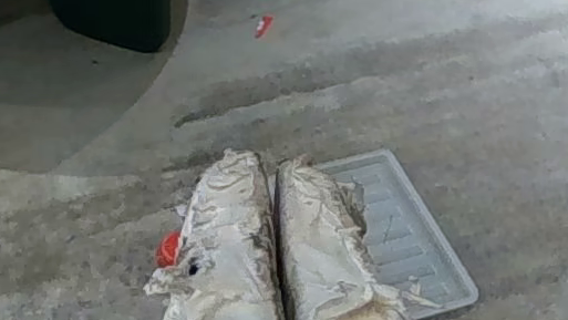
Straight-line distance, the surface at (121,282) to the surface at (429,12)?
0.736 m

Straight-line distance, the surface at (250,128) to the surface at (179,115)?
0.116 m

Straight-line distance, the surface at (66,76) to the surface at (198,79)?
0.224 m

Depth reading at the surface at (179,115)?
1.101 m

How far away does the surface at (66,76) sit from the point where this was shot?
1.177 m

The surface at (121,282) — depth?
0.873 m

Is the gap between the camera and the surface at (429,12) smaller than 0.6 m? (yes/no)
No

